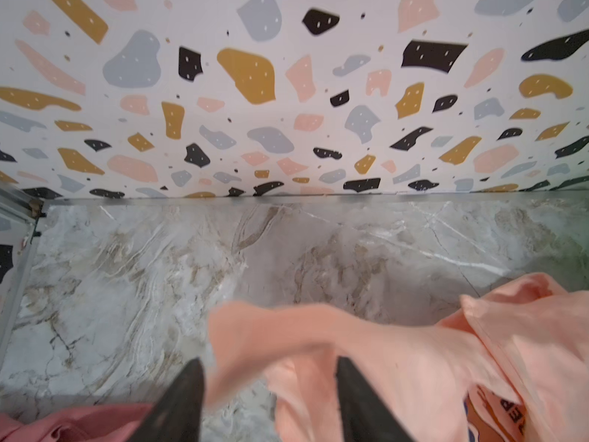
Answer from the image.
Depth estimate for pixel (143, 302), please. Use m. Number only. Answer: 0.312
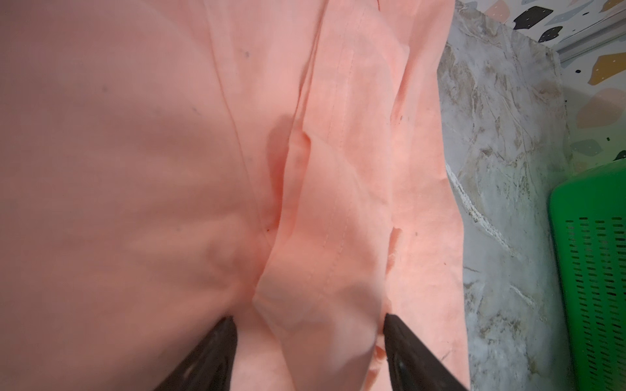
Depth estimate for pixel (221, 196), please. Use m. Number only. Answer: 0.096
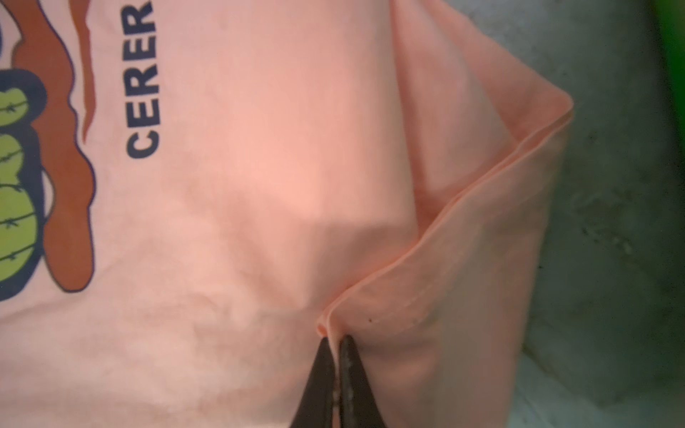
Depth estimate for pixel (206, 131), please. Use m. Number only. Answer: 0.101
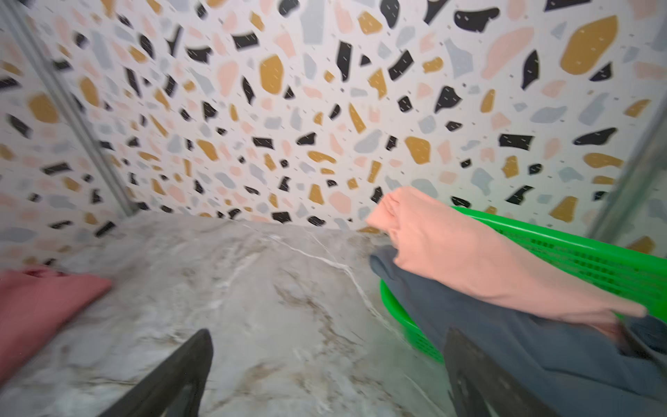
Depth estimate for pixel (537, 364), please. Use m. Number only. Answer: 0.202
